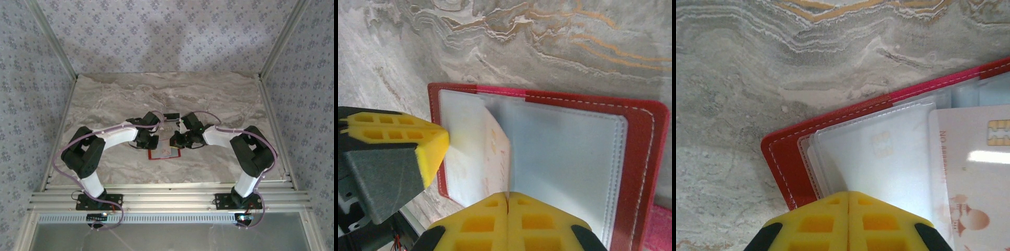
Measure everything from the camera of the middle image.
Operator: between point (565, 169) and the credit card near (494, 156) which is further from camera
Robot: the credit card near (494, 156)
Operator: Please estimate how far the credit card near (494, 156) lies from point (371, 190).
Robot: 7.1 cm
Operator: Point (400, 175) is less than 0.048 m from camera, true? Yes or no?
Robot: no
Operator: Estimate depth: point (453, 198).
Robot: 18.1 cm
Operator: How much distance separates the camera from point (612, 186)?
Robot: 8.5 cm
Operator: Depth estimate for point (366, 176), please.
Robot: 10.7 cm
